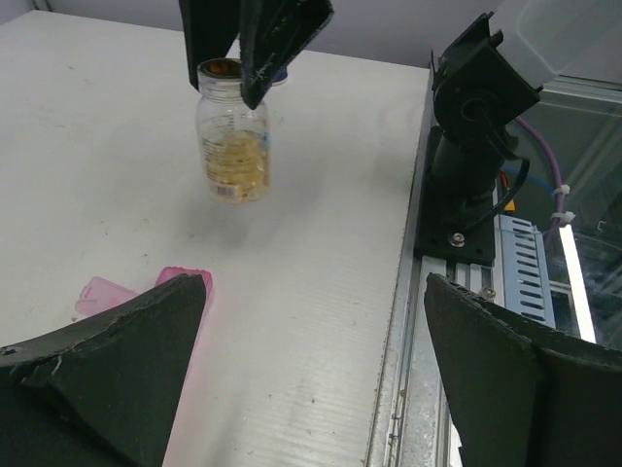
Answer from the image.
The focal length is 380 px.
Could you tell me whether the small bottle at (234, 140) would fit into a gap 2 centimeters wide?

No.

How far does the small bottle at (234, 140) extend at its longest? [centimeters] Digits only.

9.7

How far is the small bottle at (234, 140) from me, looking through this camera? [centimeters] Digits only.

24.7

